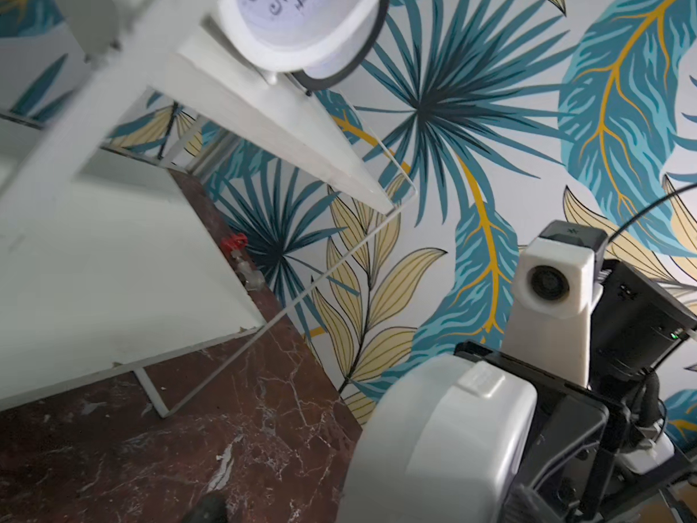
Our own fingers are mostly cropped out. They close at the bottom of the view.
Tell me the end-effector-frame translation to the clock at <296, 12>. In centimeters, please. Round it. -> 3 centimeters to the left, then 11 centimeters up, then 13 centimeters forward
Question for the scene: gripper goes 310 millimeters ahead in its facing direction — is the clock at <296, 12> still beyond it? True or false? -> False
